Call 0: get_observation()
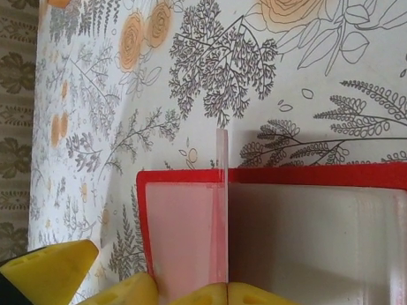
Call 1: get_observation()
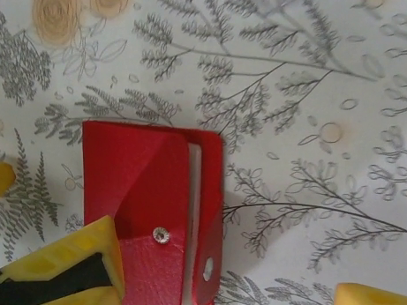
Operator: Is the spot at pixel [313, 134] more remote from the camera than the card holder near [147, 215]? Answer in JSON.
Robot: {"estimate": false}
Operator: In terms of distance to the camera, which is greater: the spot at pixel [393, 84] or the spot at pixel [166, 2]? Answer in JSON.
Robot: {"estimate": "spot at pixel [166, 2]"}
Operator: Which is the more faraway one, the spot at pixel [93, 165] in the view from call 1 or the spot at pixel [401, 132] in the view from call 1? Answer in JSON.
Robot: {"estimate": "spot at pixel [93, 165] in the view from call 1"}
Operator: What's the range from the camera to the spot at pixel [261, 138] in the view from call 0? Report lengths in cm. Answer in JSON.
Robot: {"estimate_cm": 13.4}
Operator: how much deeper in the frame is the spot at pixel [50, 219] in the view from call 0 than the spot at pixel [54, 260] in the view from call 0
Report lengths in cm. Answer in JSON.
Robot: {"estimate_cm": 16.6}
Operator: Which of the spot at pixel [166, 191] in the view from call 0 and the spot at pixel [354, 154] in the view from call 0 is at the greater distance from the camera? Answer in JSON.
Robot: {"estimate": "spot at pixel [166, 191] in the view from call 0"}
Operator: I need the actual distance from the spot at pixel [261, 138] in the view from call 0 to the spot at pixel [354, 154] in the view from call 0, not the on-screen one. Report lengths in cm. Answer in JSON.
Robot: {"estimate_cm": 4.0}
